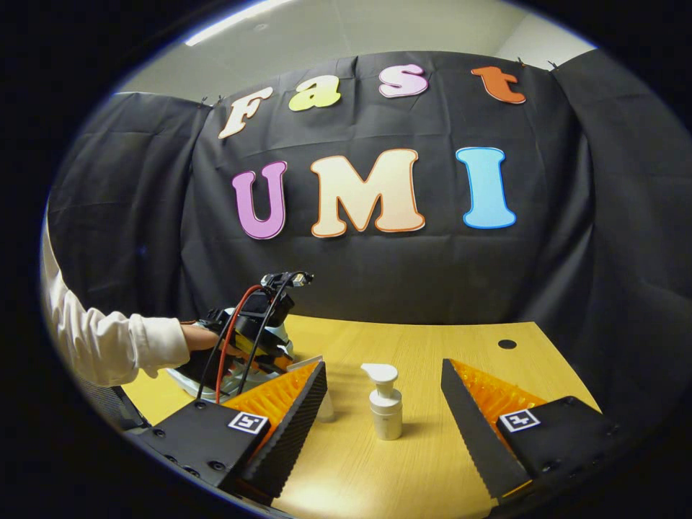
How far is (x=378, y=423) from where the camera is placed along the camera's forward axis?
263 mm

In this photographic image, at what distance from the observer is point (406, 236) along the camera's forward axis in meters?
0.675

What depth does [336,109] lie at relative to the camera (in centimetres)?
74.3

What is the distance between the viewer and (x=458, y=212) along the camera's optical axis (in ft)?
2.016

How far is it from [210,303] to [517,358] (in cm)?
129.8

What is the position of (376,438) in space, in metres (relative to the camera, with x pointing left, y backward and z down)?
(-0.034, -0.281, 0.353)

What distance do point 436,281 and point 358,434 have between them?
0.533 metres

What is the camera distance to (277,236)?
82.7cm

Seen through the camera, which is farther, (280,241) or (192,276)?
(192,276)

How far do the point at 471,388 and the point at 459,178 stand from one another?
0.692 meters

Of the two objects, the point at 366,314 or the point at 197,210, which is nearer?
the point at 366,314

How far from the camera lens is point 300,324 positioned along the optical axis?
78.7cm

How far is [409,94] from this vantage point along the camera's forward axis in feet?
2.111

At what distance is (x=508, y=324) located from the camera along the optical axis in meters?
0.583

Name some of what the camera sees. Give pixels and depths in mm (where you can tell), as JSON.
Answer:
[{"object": "pale ceiling", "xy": [371, 29]}, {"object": "suitcase", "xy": [241, 375]}, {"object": "cream sleeve", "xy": [112, 339]}, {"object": "tabletop", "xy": [429, 346], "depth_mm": 564}, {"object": "white pump bottle", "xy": [384, 402], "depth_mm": 251}]

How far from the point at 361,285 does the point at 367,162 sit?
0.472 m

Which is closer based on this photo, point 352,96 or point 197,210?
point 352,96

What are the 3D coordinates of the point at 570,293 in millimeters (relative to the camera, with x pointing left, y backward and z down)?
(-755, -491, 128)
